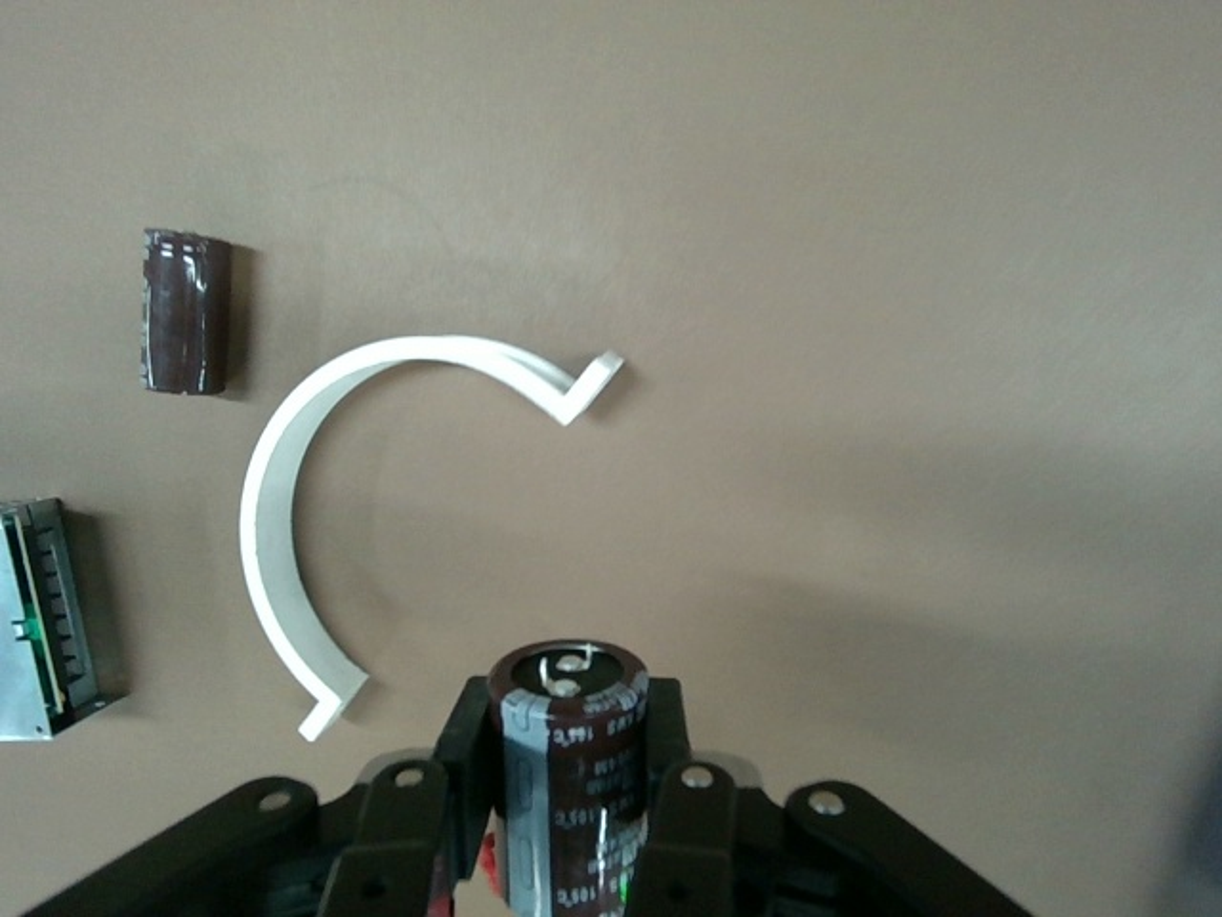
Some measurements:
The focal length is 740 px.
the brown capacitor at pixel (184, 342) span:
6.0 cm
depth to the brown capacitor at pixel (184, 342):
28.5 cm
